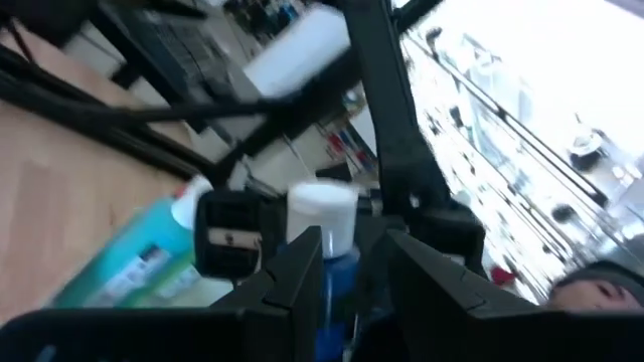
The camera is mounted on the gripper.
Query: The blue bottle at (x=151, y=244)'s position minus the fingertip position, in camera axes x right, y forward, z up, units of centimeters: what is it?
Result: [-15.3, 15.6, -3.1]
